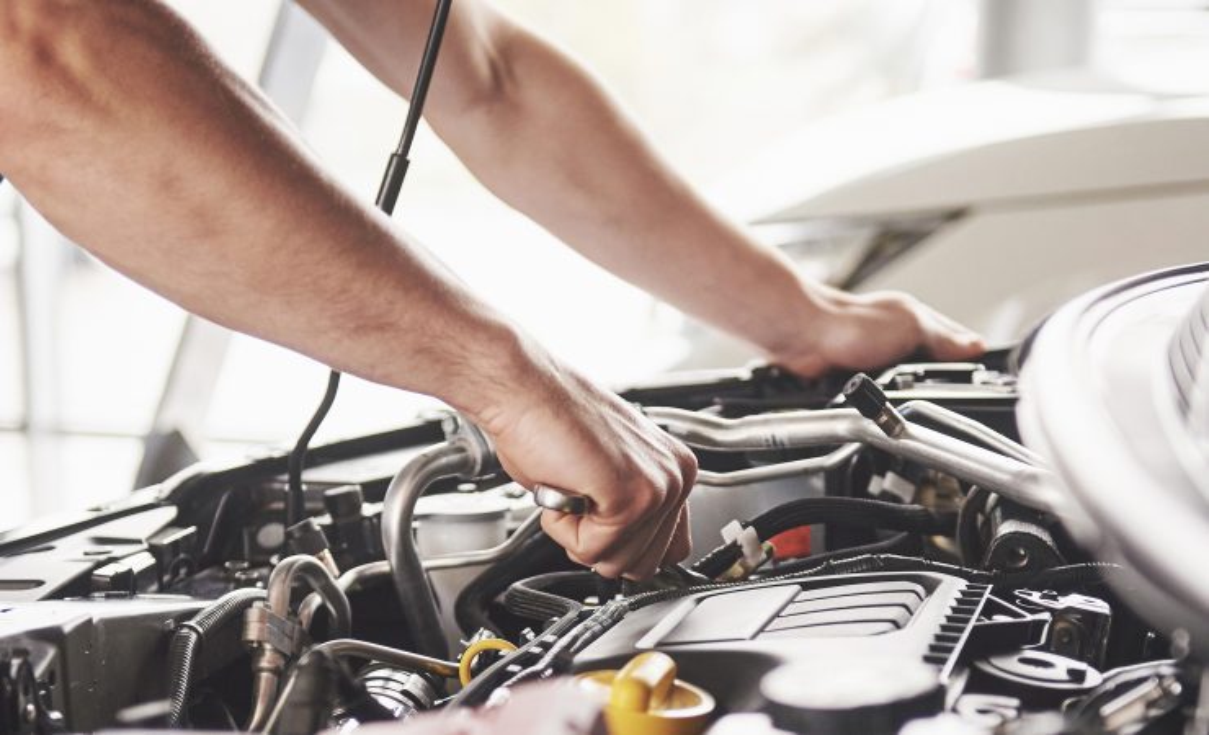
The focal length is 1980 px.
From the image, the width of the electrical cable at pixel <830, 516> is estimated at 0.02 metres.
In camera coordinates, the ribbed black engine cover at pixel <798, 629> has a depth of 1.08 metres.
The distance between the camera and the electrical cable at pixel <830, 516> comes out to 1.31 metres.
